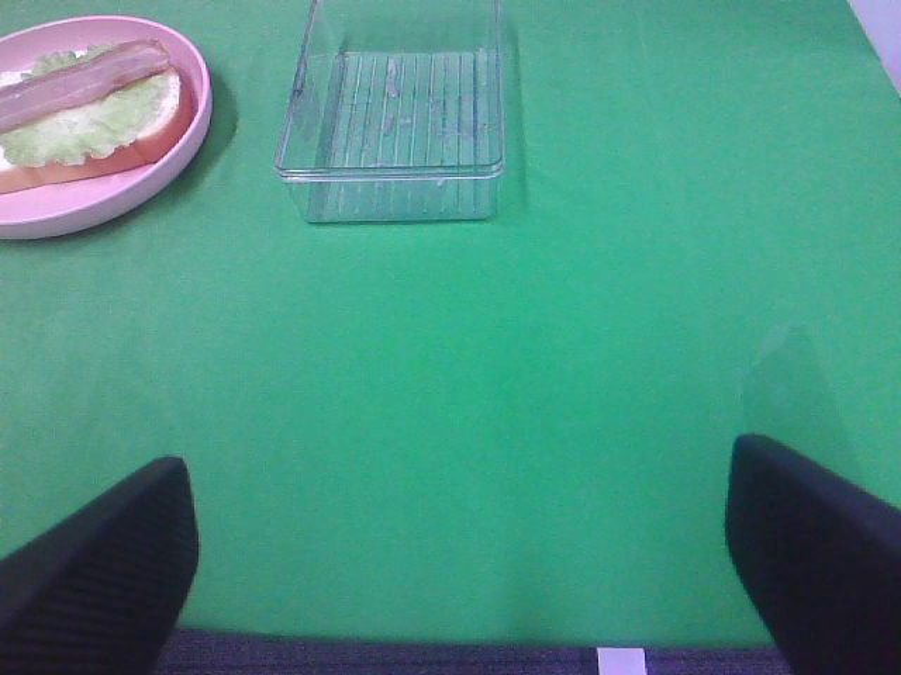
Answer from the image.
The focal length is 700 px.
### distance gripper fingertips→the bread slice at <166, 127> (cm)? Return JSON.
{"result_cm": 41.6}

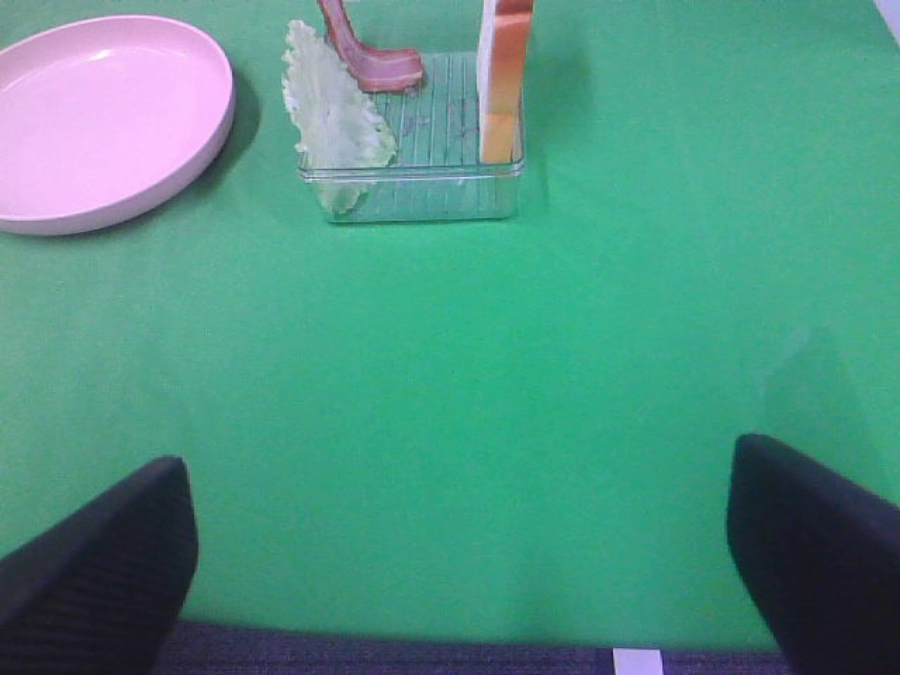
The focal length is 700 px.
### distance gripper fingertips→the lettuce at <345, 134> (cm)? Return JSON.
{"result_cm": 37.3}

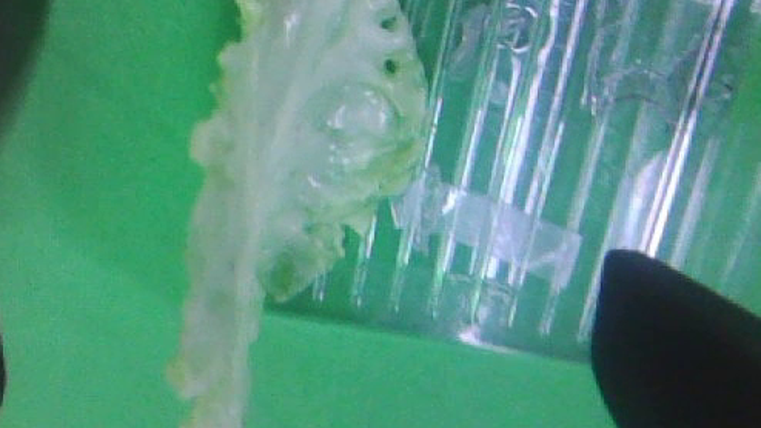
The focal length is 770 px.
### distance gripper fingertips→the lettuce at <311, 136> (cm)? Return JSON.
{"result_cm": 8.1}

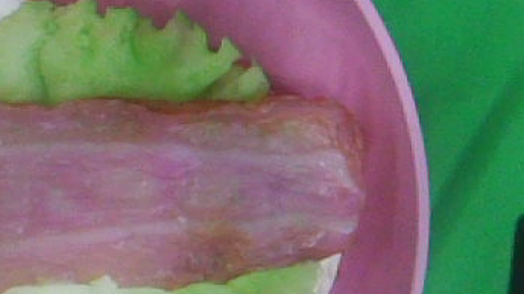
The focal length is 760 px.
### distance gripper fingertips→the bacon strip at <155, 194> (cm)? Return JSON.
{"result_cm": 5.3}

